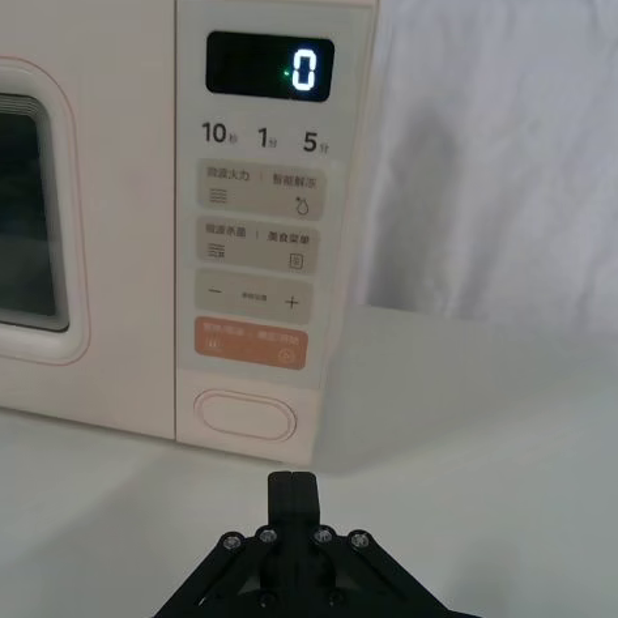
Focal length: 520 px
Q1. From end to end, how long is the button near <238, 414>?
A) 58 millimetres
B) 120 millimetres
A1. A

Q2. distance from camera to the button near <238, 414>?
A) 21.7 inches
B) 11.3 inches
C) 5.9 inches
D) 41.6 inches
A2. B

